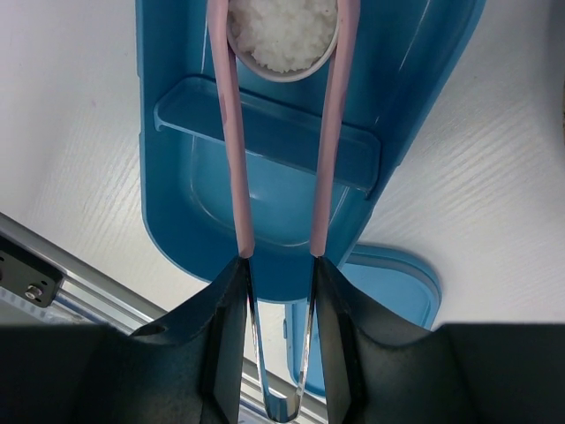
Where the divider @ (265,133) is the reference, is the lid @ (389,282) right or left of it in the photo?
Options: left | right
right
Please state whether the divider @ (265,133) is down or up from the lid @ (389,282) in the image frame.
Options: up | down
up
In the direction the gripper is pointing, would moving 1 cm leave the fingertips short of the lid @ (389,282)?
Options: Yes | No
Yes
